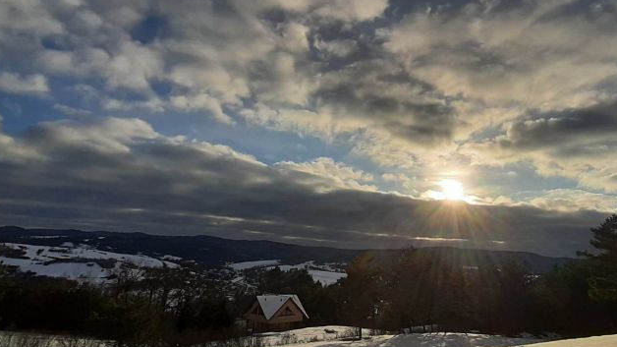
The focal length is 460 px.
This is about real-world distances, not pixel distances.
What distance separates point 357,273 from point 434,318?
860cm

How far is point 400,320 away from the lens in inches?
1729

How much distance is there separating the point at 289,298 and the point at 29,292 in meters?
30.6

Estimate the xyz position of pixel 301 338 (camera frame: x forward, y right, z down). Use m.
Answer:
(41.80, -0.33, 14.49)

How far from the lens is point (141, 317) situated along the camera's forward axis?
32892 mm

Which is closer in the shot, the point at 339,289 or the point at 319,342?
the point at 319,342

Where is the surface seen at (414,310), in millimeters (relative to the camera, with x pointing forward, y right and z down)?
(43441, 10222, 12960)

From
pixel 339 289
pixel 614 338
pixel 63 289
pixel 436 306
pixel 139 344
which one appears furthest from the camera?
pixel 339 289

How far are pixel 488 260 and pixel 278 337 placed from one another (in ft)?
83.4

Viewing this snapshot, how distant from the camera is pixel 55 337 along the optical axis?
3933cm

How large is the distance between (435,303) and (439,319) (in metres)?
1.90

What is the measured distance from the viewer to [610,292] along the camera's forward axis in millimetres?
32584

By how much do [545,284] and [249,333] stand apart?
29480mm

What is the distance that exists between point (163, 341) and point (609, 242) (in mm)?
34747

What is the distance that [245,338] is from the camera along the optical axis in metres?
38.8

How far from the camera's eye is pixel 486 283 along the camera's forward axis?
45.7 meters

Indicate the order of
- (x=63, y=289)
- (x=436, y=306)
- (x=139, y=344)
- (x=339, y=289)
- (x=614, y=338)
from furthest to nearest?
(x=339, y=289), (x=63, y=289), (x=436, y=306), (x=139, y=344), (x=614, y=338)

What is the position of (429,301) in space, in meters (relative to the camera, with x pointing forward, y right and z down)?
(43.57, 11.79, 12.23)

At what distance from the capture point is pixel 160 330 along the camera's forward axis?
37424 mm

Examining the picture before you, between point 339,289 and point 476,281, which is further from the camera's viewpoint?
point 339,289

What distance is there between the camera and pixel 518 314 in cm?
4399

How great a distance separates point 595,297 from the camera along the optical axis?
36193 millimetres

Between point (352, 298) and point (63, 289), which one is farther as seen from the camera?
point (63, 289)
